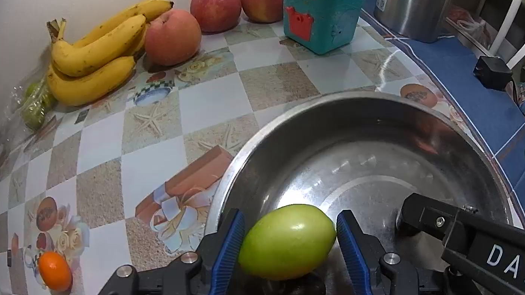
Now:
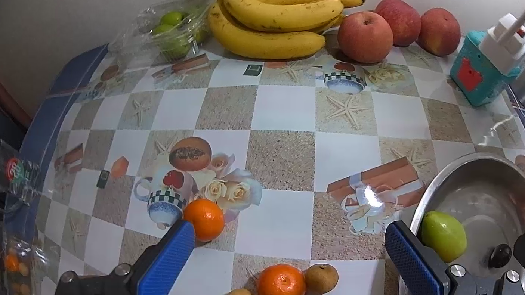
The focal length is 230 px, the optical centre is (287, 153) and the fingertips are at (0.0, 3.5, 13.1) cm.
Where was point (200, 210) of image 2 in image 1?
[45, 262]
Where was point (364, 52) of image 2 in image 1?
[165, 53]
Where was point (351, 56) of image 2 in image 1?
[161, 63]
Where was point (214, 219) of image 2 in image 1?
[57, 268]
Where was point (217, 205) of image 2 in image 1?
[64, 255]
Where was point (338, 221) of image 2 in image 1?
[151, 244]
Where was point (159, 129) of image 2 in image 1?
[28, 198]
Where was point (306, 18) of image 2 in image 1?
[109, 46]
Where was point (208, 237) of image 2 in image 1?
[58, 287]
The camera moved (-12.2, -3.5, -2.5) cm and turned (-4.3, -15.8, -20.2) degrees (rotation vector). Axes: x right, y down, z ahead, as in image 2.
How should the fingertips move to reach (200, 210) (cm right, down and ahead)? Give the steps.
Match in image 1: (45, 262)
Lens distortion: too large to triangulate
Depth ≈ 17.5 cm
Right of the camera ≈ -7.2 cm
Down from the camera ≈ 4.7 cm
Offset = (right, down, depth) - fingertips = (-7.2, 4.7, 17.5) - (0.0, 3.5, 13.1) = (-7.2, 1.2, 4.4) cm
Would the fingertips close on that exact spot? no
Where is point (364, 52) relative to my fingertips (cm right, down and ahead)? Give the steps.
Match in image 1: (165, 53)
Lens distortion: too large to triangulate
Depth ≈ 25.5 cm
Right of the camera ≈ 9.5 cm
Down from the camera ≈ -12.6 cm
Offset = (right, down, depth) - fingertips = (9.5, -12.6, 25.5) - (0.0, 3.5, 13.1) = (9.5, -16.1, 12.4) cm
Would the fingertips close on that exact spot? no
